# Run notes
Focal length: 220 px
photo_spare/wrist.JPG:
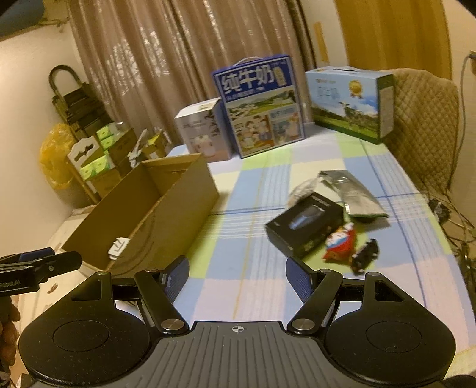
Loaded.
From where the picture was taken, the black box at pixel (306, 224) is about 35 cm away.
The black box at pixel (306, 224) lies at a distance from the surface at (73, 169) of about 153 cm.
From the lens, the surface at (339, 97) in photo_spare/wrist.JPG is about 57 cm away.
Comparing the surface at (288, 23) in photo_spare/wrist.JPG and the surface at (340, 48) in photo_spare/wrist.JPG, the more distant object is the surface at (288, 23) in photo_spare/wrist.JPG.
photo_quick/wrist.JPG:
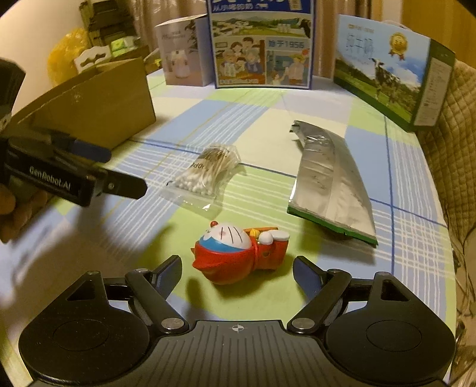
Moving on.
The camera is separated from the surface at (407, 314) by 5 cm.
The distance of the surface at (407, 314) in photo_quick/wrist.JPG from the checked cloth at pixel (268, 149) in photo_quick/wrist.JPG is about 26 cm.
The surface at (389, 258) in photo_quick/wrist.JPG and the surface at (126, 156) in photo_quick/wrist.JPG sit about 37 cm from each other.
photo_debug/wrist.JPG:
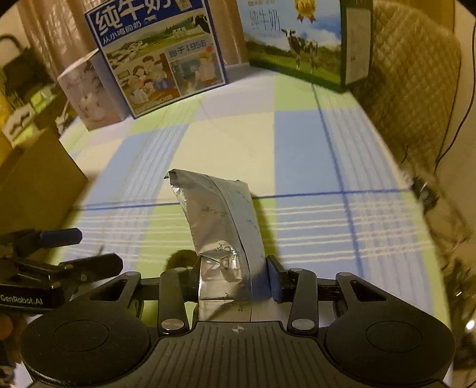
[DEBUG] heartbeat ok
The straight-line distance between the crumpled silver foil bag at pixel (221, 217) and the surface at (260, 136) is 21 cm.
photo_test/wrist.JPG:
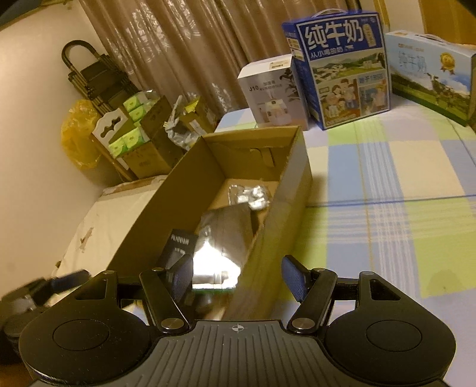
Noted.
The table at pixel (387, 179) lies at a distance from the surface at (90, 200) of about 169 cm.
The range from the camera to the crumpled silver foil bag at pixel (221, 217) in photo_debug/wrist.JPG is 13 cm.
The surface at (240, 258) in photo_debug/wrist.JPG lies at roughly 11 cm from the camera.
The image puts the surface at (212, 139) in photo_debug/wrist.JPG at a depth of 32 cm.
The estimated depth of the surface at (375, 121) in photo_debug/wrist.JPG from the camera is 51 cm.
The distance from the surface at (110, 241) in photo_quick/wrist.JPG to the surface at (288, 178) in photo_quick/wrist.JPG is 21 cm.
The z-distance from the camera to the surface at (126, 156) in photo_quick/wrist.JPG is 31 cm.
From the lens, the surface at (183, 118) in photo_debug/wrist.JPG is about 37 cm away.
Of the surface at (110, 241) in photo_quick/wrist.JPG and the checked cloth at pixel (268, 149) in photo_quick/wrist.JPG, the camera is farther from the checked cloth at pixel (268, 149) in photo_quick/wrist.JPG.
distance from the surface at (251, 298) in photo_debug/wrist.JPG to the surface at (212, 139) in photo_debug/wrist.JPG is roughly 26 cm
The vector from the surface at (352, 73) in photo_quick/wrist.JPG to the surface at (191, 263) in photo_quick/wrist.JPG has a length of 53 cm.
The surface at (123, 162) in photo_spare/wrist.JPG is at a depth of 123 cm.
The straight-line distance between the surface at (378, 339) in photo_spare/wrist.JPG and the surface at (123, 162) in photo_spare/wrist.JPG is 143 cm.
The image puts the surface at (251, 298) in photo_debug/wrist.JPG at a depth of 11 cm.
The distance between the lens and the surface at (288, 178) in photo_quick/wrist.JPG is 25 cm.
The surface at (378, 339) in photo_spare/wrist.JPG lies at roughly 4 cm from the camera.
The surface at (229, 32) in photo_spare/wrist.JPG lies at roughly 119 cm from the camera.
